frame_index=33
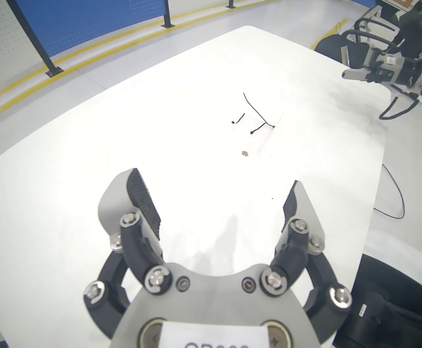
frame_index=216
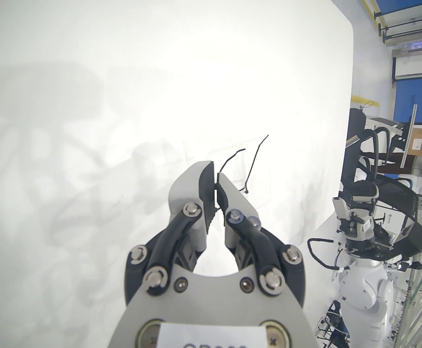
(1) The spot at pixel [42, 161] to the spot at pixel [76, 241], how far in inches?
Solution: 2.8 inches
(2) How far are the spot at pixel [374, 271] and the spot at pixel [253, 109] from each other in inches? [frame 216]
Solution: 16.9 inches
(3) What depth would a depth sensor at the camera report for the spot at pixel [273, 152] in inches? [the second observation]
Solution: 10.8 inches
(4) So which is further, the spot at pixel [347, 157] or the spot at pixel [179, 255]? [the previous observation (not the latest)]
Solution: the spot at pixel [347, 157]
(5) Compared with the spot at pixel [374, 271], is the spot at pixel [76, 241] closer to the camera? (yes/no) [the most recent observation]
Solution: yes
